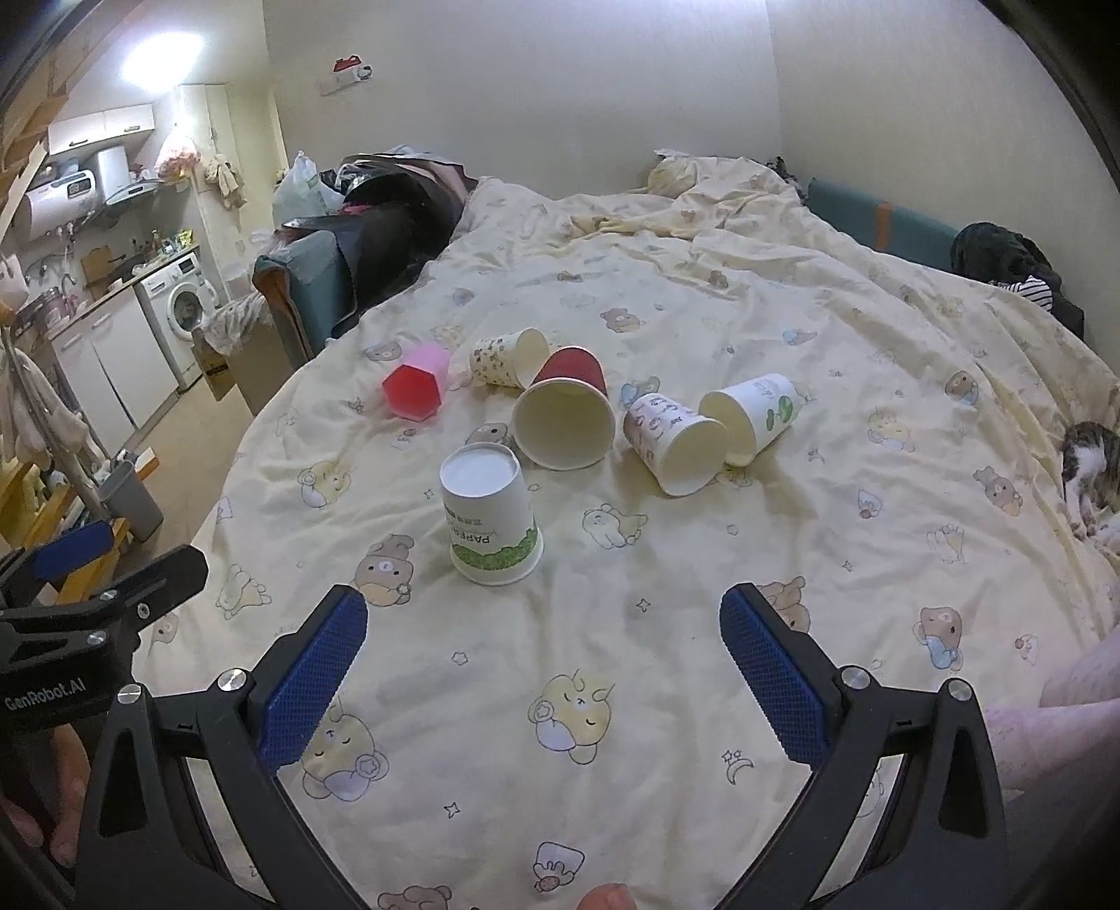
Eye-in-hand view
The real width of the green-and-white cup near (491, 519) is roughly 5.5 centimeters.
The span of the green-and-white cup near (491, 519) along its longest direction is 10.0 centimeters.
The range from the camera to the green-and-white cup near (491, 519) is 26.4 centimeters.
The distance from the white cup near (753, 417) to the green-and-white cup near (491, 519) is 21.8 centimeters.
